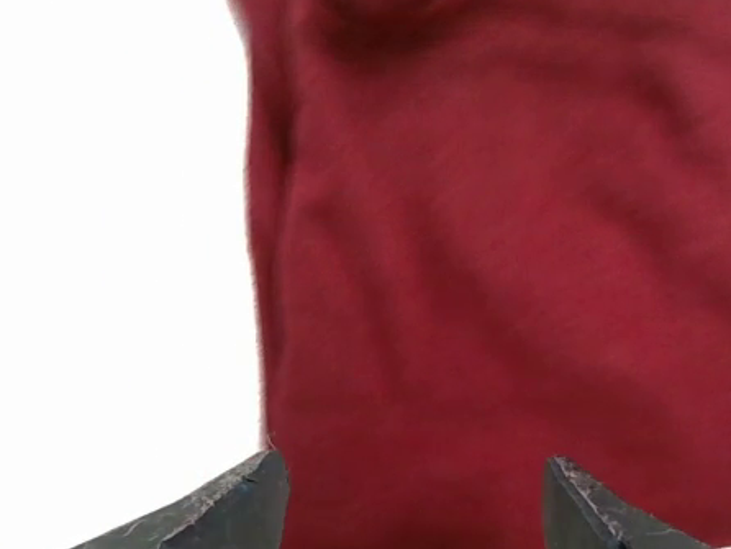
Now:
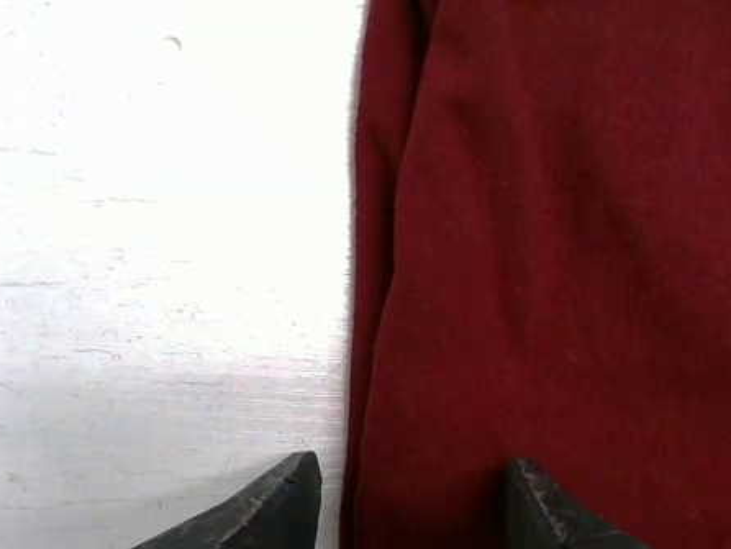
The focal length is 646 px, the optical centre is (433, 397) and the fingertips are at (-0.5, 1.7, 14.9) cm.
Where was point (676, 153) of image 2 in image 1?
[512, 218]
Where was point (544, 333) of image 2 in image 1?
[416, 380]
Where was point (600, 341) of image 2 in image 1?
[467, 381]
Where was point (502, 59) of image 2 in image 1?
[350, 166]
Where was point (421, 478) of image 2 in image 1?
[325, 514]
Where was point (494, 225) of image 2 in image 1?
[361, 297]
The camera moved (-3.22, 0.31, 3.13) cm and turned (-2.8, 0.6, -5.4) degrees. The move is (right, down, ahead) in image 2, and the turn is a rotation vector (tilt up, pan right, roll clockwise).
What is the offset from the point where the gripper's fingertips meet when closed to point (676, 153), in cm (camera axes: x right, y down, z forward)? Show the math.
In image 1: (512, 218)
Lens distortion: small
Corrected for the turn = (512, 218) rotated by (2.8, -0.6, 5.4) degrees = (524, 192)
Disparity in x = 524 - 676 = -152 px
Pixels from centre = 524 - 433 = 91 px
Depth = (focal length · move right - pixels from centre · move ahead) / disparity = (646 · (-3.22) - 91 · 3.13) / (-152) = (-2080.12 - 284.83) / (-152) = -2364.95 / (-152) = 15.6 cm
Right of the camera = (x - centre x) · depth / focal length = (676 - 433) · 15.6 / 646 = 5.9 cm
Down from the camera = (y - centre y) · depth / focal length = (153 - 397) · 15.6 / 646 = -5.9 cm
Offset = (right, down, depth) - fingertips = (5.9, -5.9, 15.6) - (-0.5, 1.7, 14.9) = (6.4, -7.6, 0.7) cm
Between the fingers? no
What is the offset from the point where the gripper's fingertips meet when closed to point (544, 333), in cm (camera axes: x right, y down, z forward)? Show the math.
In image 1: (416, 380)
Lens distortion: small
Corrected for the turn = (416, 380) rotated by (2.8, -0.6, 5.4) degrees = (412, 347)
Disparity in x = 412 - 544 = -132 px
Pixels from centre = 412 - 433 = -21 px
Depth = (focal length · move right - pixels from centre · move ahead) / disparity = (646 · (-3.22) - (-21) · 3.13) / (-132) = (-2080.12 - (-65.73)) / (-132) = -2014.39 / (-132) = 15.3 cm
Right of the camera = (x - centre x) · depth / focal length = (544 - 433) · 15.3 / 646 = 2.6 cm
Down from the camera = (y - centre y) · depth / focal length = (333 - 397) · 15.3 / 646 = -1.5 cm
Offset = (right, down, depth) - fingertips = (2.6, -1.5, 15.3) - (-0.5, 1.7, 14.9) = (3.1, -3.2, 0.4) cm
Between the fingers? no
